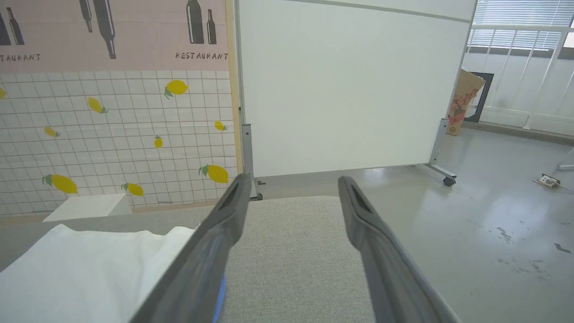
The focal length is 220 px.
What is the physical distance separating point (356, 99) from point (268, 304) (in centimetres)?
103.5

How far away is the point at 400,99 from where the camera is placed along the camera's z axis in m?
1.158

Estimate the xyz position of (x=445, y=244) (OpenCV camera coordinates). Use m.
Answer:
(0.626, 0.330, 0.864)

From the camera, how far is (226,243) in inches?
3.10

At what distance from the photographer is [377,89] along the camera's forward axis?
1.110 m

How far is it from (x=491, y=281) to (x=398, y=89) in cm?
88.4

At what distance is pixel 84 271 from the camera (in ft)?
0.992

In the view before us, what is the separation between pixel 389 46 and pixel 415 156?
65.4 centimetres

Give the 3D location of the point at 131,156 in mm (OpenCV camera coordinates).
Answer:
(-597, -16, 841)

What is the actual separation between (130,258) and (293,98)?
0.883 m

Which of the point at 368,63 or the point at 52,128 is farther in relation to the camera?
the point at 368,63

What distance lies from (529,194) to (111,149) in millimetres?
2043

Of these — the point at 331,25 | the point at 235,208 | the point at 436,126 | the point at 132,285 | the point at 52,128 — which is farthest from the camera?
the point at 436,126

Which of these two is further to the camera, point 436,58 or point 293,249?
point 436,58

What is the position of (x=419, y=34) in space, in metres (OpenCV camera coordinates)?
(0.636, -0.607, 1.043)

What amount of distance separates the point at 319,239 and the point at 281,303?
136 millimetres

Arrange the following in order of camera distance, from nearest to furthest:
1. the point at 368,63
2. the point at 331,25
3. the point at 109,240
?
1. the point at 109,240
2. the point at 331,25
3. the point at 368,63

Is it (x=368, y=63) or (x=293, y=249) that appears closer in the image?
(x=293, y=249)

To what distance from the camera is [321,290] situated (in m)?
0.300

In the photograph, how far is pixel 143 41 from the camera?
2.312 feet

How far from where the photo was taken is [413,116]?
121.5 centimetres

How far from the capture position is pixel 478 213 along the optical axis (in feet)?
3.378

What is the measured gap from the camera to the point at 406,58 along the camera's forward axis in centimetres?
107.6
